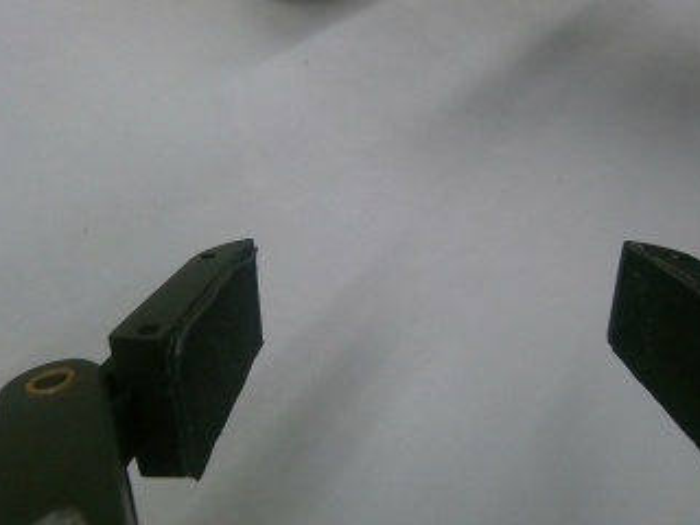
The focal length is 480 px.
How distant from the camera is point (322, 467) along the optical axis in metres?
0.145

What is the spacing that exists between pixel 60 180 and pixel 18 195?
0.045ft

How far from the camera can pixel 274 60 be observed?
236mm

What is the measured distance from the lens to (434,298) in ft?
0.597

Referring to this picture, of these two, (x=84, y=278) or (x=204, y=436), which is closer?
(x=204, y=436)

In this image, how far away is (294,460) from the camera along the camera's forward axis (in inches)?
5.69

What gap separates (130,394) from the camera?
7.0 centimetres

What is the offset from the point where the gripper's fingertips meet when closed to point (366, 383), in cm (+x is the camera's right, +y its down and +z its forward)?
(-1.3, 3.9, 5.0)

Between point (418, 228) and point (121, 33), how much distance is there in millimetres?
165

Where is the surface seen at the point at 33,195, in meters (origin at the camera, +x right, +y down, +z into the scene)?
(-0.111, -0.024, 0.176)

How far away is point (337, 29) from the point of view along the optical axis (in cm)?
25.7

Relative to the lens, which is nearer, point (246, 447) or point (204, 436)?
point (204, 436)

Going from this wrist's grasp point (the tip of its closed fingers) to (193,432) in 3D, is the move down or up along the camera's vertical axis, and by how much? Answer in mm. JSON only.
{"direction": "down", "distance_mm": 24}

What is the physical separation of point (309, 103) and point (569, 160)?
134 millimetres

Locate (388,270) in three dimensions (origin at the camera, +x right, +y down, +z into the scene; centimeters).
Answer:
(1.5, 0.3, 18.5)

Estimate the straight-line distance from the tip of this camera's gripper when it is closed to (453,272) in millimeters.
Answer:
83

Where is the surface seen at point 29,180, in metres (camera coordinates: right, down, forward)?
(-0.115, -0.029, 0.179)

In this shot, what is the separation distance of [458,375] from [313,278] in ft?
0.207

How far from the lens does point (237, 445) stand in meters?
0.144

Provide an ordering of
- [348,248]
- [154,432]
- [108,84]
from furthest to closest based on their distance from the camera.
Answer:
[108,84]
[348,248]
[154,432]

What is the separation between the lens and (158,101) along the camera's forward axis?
20.9cm

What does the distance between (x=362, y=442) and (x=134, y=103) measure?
165 millimetres

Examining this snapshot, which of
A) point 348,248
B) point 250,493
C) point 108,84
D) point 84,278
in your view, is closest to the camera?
point 250,493

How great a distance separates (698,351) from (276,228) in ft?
0.480

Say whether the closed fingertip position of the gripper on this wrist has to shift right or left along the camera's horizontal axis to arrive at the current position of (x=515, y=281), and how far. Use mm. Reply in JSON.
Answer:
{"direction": "right", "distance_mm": 50}

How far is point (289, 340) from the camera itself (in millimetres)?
164

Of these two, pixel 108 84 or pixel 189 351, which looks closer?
pixel 189 351
